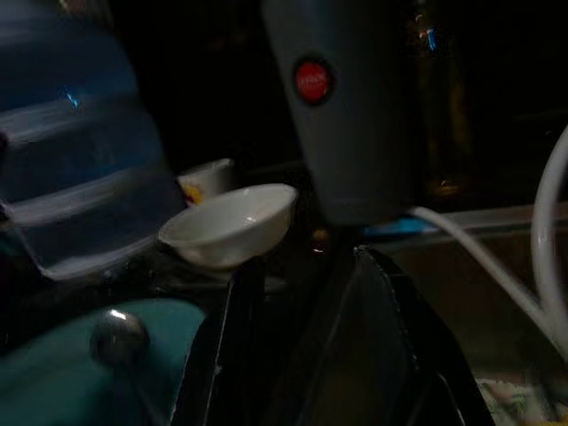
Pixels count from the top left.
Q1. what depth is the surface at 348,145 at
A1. 0.367 metres

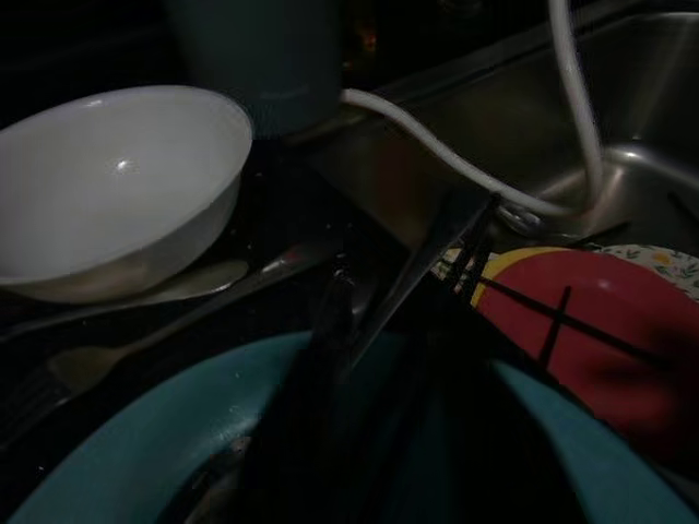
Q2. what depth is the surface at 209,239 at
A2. 0.223 metres

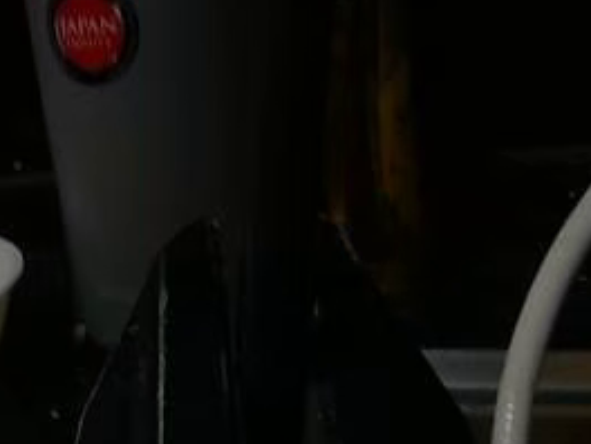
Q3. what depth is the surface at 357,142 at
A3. 0.450 metres

